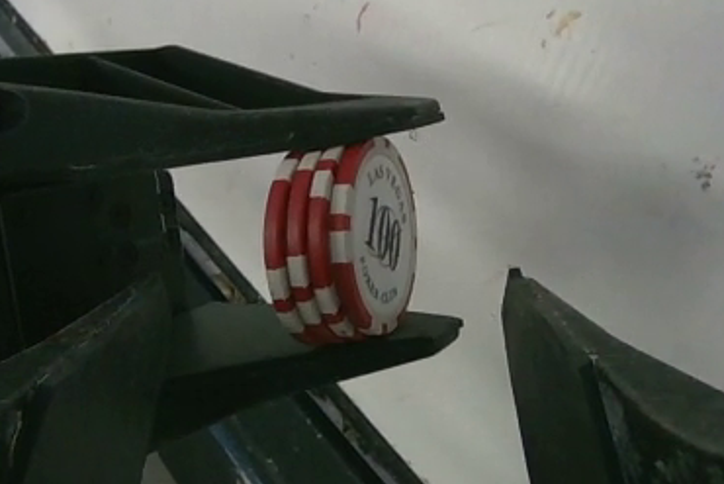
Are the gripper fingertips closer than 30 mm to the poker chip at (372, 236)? Yes
